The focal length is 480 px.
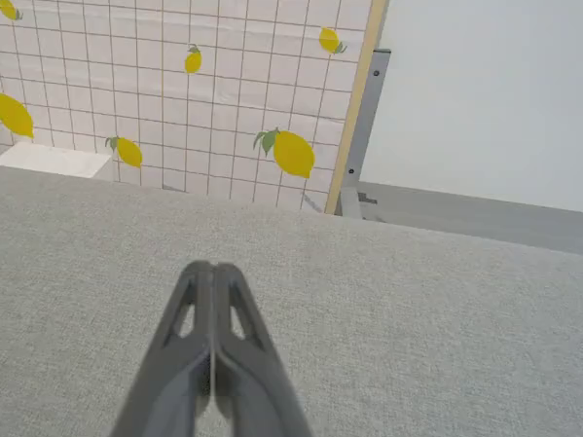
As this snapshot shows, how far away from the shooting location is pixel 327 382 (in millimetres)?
271

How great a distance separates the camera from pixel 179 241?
366mm

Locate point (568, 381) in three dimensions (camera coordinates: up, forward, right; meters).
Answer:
(-0.096, 0.315, 0.162)

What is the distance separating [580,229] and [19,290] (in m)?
1.21

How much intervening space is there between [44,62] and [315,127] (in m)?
0.53

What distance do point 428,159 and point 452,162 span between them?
0.05 meters

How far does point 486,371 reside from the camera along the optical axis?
1.007 feet

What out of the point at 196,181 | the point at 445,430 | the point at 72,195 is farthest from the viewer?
the point at 196,181

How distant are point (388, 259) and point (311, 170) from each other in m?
0.56

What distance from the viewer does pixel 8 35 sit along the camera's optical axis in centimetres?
83.5

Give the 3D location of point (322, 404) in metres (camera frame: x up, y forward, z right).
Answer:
(-0.098, 0.258, 0.016)

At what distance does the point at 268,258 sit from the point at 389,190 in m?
0.84

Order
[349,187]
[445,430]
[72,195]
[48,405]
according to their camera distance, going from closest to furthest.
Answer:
1. [48,405]
2. [445,430]
3. [72,195]
4. [349,187]

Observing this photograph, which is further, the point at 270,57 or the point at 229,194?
the point at 229,194

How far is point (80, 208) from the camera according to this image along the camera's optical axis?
1.266 feet

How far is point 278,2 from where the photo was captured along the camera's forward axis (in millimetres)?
797

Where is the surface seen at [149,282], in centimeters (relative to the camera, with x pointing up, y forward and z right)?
(-4.4, 31.5, -9.6)

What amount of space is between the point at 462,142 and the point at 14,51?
931 mm

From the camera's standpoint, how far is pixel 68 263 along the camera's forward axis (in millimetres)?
317

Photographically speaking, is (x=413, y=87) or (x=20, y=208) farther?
(x=413, y=87)

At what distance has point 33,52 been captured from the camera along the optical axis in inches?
33.51

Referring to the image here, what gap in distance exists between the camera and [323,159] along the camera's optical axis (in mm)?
934

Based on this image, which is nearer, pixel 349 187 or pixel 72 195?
pixel 72 195
